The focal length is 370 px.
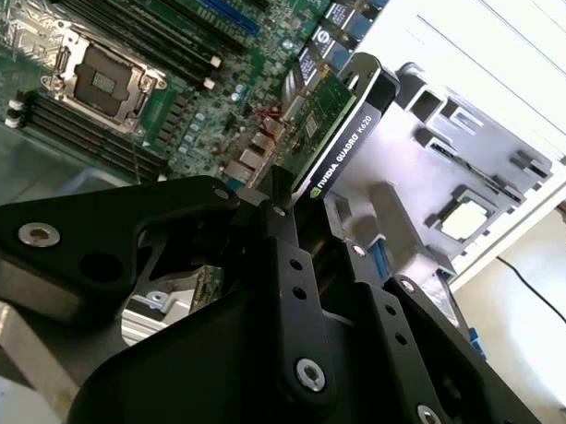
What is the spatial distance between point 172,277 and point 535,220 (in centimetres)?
49.7

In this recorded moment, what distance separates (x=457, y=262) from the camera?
19.33 inches

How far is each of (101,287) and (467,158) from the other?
0.419 m

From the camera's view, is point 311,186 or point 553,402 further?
point 553,402

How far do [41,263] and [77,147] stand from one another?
36.5 centimetres

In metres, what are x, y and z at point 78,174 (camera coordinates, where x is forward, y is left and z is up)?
(0.368, 0.207, 0.038)

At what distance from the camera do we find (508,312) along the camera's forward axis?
1754mm

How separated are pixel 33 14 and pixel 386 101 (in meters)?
0.338

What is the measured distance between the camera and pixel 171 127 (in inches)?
14.08

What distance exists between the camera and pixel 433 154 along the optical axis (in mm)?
401

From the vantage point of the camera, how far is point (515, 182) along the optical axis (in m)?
0.419

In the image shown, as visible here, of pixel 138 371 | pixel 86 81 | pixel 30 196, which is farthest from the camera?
pixel 86 81

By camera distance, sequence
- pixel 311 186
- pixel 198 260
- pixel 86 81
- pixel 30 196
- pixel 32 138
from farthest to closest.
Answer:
pixel 32 138
pixel 86 81
pixel 30 196
pixel 311 186
pixel 198 260

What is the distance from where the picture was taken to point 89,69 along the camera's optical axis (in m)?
0.333

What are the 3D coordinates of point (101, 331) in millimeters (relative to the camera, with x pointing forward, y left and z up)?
(67, 33, -22)

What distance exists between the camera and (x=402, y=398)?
0.217 ft

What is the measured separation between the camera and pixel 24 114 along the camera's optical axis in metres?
0.349

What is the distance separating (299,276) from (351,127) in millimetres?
64

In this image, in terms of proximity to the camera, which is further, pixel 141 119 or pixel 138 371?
pixel 141 119

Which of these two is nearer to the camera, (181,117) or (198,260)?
(198,260)

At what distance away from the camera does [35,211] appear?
7.0cm

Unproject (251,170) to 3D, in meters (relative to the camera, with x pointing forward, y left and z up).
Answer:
(0.358, 0.031, 0.041)

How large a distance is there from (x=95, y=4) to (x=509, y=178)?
1.490 ft
